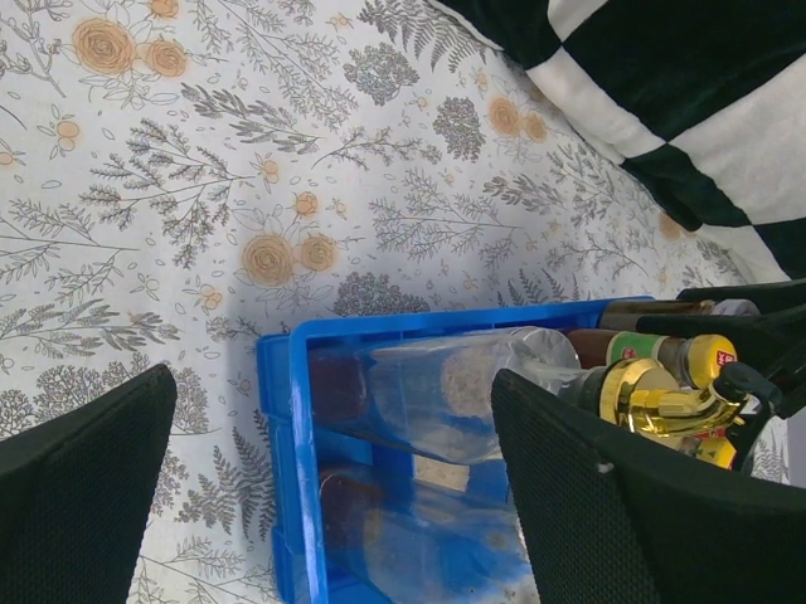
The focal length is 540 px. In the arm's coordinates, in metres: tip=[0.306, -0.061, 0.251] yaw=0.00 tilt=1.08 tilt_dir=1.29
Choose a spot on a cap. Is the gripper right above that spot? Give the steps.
Cap: pixel (712, 351)
Spot straight below the gripper: (174, 381)
Offset right in the image ≈ 0.268 m
Offset up in the image ≈ 0.016 m
Image right, in the arm's axes = (cos(yaw), sin(yaw)) = (cos(0.00), sin(0.00)) = (1.000, 0.000)
Image up, in the arm's axes = (-sin(yaw), cos(yaw)) = (0.000, 1.000)
Move = offset right · image right + offset up · image up = 0.268 · (1.000, 0.000) + 0.016 · (0.000, 1.000) = (0.268, 0.016) m
New position = tip + move = (0.306, -0.061) + (0.268, 0.016) = (0.574, -0.045) m
Length of the move = √(0.268² + 0.016²) = 0.268 m
Lined up (within 0.02 m)? 0.268 ≥ 0.02, so no
